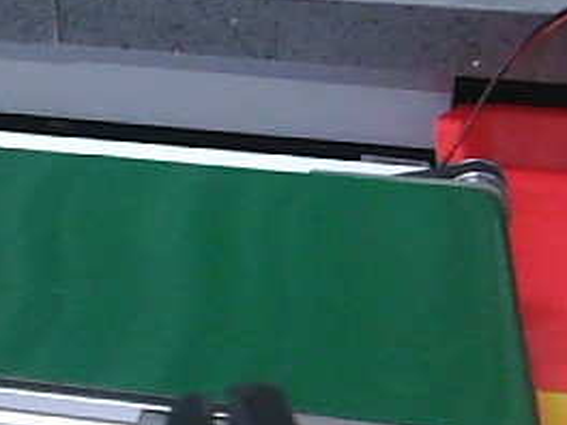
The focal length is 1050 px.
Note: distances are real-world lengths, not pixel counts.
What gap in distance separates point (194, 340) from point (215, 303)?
0.021 meters

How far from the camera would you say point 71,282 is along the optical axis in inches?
13.65

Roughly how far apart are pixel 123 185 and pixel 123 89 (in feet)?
0.687

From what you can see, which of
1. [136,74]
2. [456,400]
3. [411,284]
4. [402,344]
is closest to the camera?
[456,400]

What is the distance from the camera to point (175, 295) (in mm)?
344

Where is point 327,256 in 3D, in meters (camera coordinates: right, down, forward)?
(0.015, 0.015, 0.370)

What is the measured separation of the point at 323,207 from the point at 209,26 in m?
0.199

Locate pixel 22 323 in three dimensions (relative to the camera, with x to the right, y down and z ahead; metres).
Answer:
(-0.081, 0.034, 0.324)

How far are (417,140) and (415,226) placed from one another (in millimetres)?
217

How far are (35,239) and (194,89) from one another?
9.69 inches

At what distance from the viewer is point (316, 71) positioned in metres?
0.584

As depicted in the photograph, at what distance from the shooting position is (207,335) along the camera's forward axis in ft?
1.064

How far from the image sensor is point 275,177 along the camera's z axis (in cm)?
42.0

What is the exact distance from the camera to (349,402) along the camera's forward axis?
299mm

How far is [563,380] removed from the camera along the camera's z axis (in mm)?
377

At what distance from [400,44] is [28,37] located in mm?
205

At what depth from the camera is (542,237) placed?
52.4 cm

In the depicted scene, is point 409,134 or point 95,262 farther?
point 409,134

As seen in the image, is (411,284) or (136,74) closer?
(411,284)

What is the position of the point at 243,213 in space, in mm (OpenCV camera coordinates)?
(-15, 0, 393)

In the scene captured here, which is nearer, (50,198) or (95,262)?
(95,262)

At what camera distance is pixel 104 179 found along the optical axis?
0.413 meters

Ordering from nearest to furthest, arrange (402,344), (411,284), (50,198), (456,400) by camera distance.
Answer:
1. (456,400)
2. (402,344)
3. (411,284)
4. (50,198)
